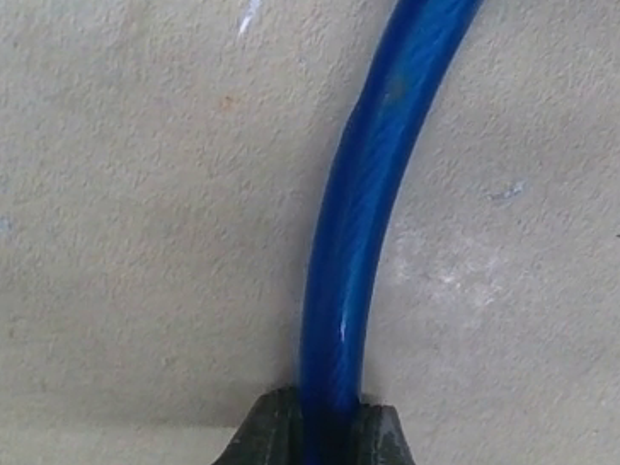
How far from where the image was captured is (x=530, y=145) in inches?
5.21

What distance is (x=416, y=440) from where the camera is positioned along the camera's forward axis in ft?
0.51

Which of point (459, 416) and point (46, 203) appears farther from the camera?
point (459, 416)

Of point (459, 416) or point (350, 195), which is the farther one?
point (459, 416)

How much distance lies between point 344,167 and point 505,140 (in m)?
0.03

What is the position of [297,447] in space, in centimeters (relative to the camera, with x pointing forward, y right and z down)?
(10.9, -0.2, 3.2)

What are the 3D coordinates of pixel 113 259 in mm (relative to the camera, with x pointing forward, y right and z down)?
(134, -35, 5)

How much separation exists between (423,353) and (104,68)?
0.08m

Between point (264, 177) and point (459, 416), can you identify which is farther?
point (459, 416)

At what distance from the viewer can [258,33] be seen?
0.12m

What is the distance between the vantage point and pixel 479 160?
0.436 feet

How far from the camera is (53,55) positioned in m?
0.12

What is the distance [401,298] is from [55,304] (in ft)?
0.21

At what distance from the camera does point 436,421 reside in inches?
6.05

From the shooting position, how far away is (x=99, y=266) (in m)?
0.13

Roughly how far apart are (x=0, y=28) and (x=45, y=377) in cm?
6.3

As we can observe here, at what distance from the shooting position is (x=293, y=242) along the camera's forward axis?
13.6cm

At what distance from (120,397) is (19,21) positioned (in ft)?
0.23

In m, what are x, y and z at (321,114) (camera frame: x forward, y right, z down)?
(0.127, 0.002, -0.020)

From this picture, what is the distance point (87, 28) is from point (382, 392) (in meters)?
0.09

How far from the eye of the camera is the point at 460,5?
118 mm
